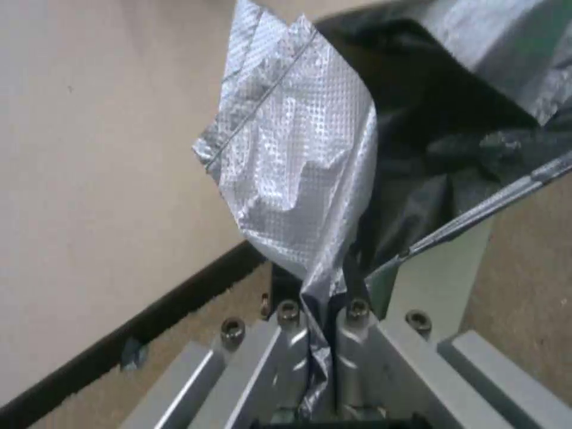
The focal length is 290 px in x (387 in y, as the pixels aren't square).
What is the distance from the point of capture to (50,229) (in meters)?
0.379

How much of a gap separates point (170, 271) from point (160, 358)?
10.6 cm

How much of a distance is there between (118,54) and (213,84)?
11.0 centimetres

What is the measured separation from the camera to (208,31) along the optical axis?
35.5cm

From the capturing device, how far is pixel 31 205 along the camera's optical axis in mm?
356

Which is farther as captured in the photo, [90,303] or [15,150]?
[90,303]

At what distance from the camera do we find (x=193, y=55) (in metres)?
0.360

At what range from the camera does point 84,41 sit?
12.11 inches

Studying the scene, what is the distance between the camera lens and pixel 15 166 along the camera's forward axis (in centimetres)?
33.1

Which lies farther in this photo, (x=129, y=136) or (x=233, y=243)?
(x=233, y=243)

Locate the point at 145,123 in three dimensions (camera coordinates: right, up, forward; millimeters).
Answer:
(-180, 90, 370)

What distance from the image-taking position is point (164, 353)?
0.480m

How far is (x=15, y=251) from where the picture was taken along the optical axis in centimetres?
37.2

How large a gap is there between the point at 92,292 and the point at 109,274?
3.6cm

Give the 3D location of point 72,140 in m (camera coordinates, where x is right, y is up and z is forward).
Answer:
(-0.255, 0.068, 0.344)

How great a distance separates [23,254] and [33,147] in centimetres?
12.2

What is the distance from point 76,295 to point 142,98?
0.258 metres

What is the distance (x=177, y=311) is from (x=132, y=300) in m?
0.076

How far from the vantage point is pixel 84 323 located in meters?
0.468

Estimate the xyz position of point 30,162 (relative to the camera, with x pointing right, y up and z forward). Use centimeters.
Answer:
(-29.9, 4.7, 33.6)

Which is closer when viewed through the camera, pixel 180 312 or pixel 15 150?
pixel 15 150
